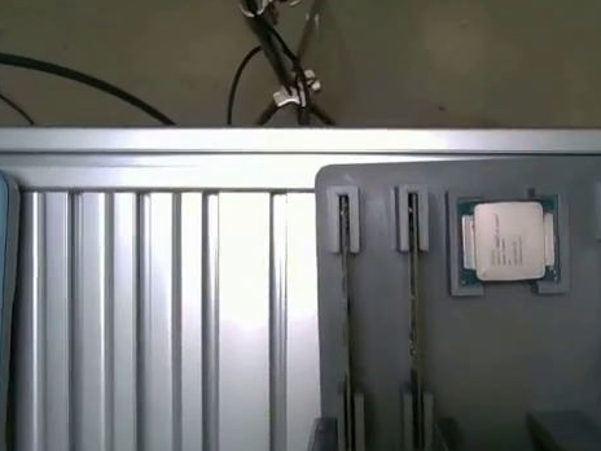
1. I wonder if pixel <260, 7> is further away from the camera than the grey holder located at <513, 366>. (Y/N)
Y
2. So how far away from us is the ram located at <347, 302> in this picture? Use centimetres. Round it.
The ram located at <347, 302> lies at roughly 28 centimetres from the camera.
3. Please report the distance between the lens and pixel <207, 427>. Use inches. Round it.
Relative to the camera, pixel <207, 427> sits at a depth of 12 inches.
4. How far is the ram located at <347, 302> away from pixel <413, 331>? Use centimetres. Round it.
The real-world distance between the ram located at <347, 302> and pixel <413, 331> is approximately 4 centimetres.
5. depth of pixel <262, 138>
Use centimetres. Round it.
The distance between the lens and pixel <262, 138> is 30 centimetres.
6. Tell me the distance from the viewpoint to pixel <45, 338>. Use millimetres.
The distance from the camera to pixel <45, 338> is 311 millimetres.
